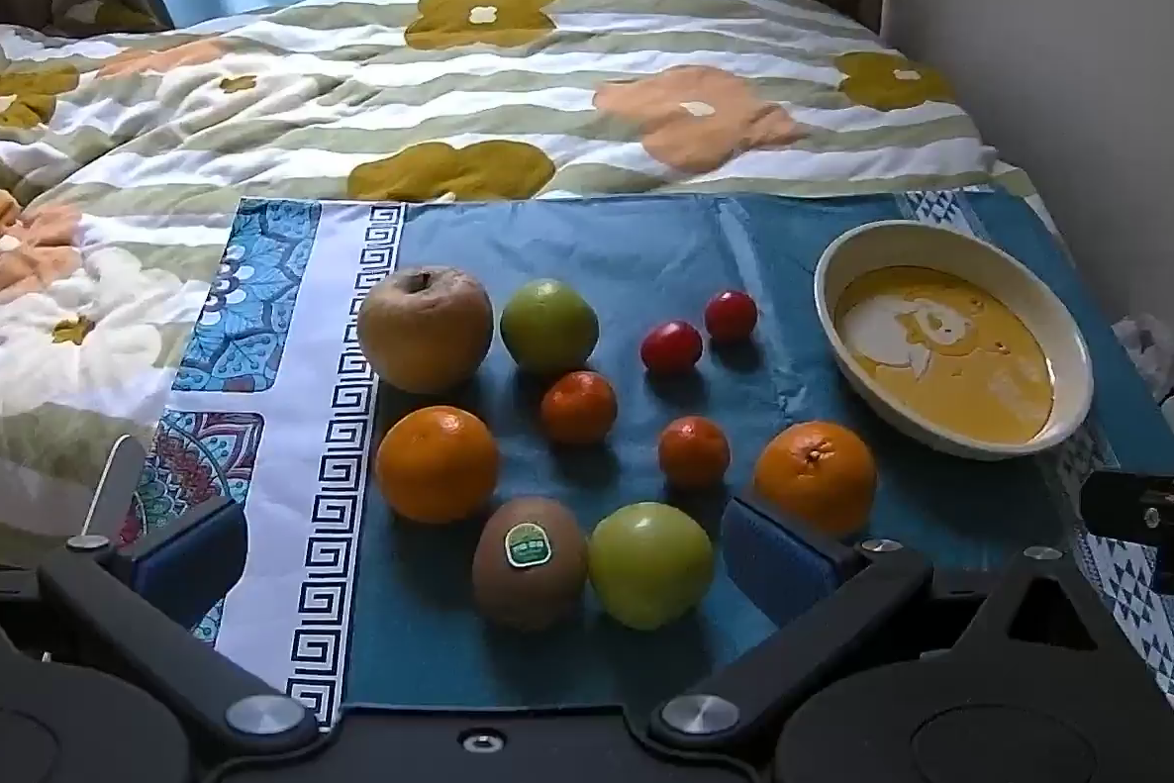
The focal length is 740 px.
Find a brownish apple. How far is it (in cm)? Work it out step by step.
Position in the image: (427, 321)
Endpoints: (358, 330), (492, 330)
Size in pixels = 492 - 358 = 134 px
Actual size ~ 7.1 cm
Distance from the camera = focal length * actual size / size in pixels = 740 * 7.1 / 134 = 39.2 cm
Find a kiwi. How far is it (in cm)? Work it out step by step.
Position in the image: (532, 557)
Endpoints: (472, 564), (587, 564)
Size in pixels = 587 - 472 = 115 px
Actual size ~ 4.9 cm
Distance from the camera = focal length * actual size / size in pixels = 740 * 4.9 / 115 = 31.5 cm
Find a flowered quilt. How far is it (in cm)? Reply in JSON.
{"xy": [52, 191], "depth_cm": 92.5}
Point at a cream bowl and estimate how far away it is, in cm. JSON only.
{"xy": [878, 244], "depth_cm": 45.9}
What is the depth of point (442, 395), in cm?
41.3
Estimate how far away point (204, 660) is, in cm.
7.0
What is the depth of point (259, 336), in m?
0.445
